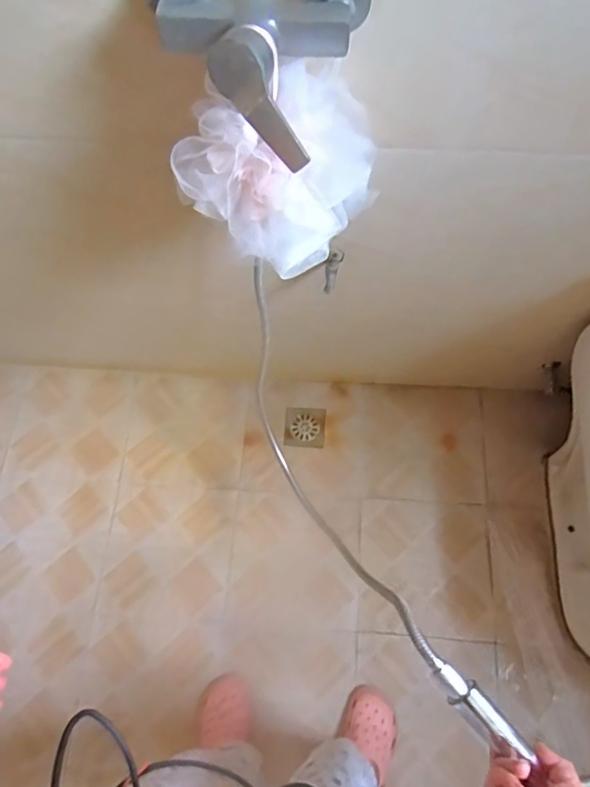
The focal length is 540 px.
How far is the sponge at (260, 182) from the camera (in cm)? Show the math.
Opposite edges: (287, 61), (287, 280)
True size ≈ 23.0 cm
Size in pixels = 280 - 61 = 219 px
Depth = focal length × true size / size in pixels = 540 × 23.0 / 219 = 56.7 cm
